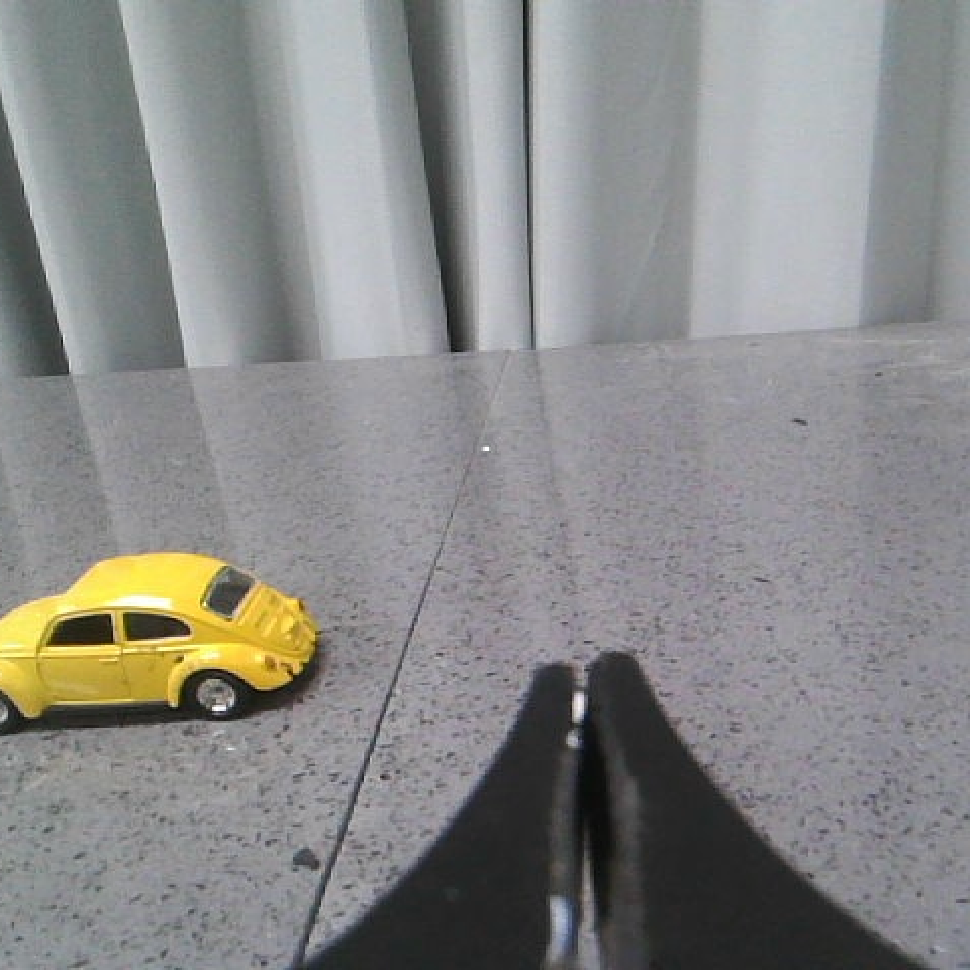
From the tips of the fingers, how far forward along the approach axis is the yellow beetle at pixel column 160, row 627? Use centimeters.
15.8
How far is the yellow beetle at pixel column 160, row 627 displaced sideways from the gripper fingers? Use centimeters.
12.6 to the left
